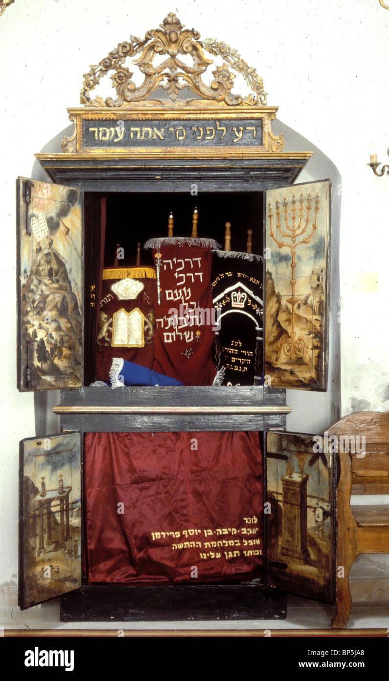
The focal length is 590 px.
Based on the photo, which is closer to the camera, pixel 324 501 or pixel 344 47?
pixel 324 501

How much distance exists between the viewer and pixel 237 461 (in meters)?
3.39

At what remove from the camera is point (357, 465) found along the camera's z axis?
138 inches

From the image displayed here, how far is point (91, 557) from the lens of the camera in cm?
334

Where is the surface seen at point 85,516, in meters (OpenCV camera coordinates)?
(-0.62, 1.00, 3.36)

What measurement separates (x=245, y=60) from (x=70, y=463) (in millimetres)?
2742

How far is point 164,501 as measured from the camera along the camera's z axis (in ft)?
11.1

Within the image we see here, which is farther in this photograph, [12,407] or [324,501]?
[12,407]

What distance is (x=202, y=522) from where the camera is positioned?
11.0ft

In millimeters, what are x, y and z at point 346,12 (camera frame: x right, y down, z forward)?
(970, -2095, 3773)

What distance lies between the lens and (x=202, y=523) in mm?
3363

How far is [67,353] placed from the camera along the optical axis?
3285mm

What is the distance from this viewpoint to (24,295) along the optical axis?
10.2 ft

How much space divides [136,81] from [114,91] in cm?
27

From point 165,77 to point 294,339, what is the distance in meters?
1.64

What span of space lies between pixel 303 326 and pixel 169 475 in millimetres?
1136

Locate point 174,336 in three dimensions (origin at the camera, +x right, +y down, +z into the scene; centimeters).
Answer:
(-12, -2, 373)

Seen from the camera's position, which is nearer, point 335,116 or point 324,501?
point 324,501

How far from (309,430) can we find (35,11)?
3236mm

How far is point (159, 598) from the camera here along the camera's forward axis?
10.7ft

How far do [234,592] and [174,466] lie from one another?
76 cm
